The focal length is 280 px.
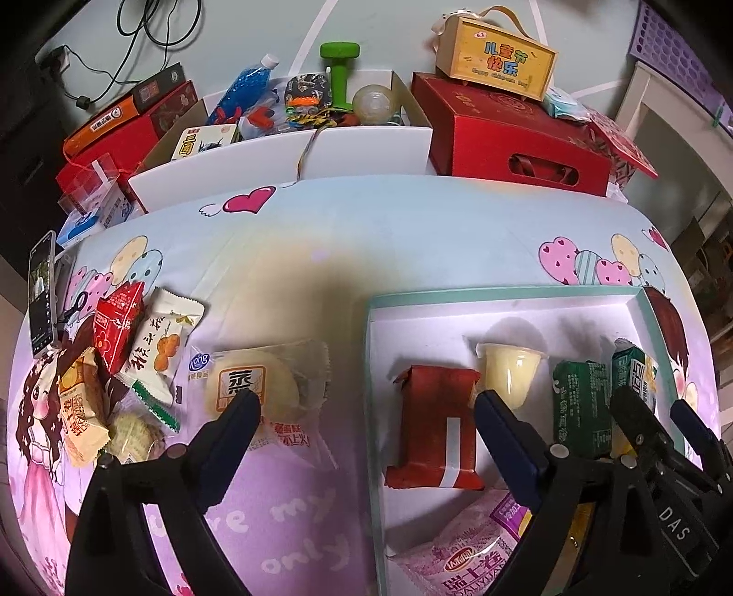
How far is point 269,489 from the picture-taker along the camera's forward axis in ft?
0.484

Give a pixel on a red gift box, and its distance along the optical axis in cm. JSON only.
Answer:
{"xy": [509, 133], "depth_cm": 29.4}

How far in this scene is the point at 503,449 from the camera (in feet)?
0.261

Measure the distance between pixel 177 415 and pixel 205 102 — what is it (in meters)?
0.622

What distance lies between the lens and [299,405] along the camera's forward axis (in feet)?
0.493

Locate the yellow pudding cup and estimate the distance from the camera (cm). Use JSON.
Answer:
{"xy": [511, 374], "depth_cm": 15.0}

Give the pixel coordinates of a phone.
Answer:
[44,294]

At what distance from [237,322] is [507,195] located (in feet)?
1.010

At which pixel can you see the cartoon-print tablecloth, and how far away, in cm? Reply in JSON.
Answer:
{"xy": [412, 239], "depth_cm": 23.7}

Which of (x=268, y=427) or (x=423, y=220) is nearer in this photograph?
(x=268, y=427)

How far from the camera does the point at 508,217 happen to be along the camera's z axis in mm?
256

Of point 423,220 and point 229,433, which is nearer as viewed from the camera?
point 229,433

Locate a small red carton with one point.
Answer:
(117,330)

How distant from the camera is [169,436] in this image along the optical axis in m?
0.157

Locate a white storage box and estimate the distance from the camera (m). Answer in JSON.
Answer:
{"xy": [284, 151], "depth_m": 0.274}

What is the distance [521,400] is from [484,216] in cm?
18.8

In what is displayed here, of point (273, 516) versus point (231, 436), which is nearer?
point (231, 436)

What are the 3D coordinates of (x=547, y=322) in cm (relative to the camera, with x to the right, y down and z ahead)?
(15.1, 0.6, 19.8)

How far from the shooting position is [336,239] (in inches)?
9.25

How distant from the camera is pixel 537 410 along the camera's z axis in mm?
167

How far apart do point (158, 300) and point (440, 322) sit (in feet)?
0.762

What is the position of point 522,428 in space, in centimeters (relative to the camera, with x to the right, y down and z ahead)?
(5.2, 3.7, 7.7)

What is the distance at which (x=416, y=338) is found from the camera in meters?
0.194
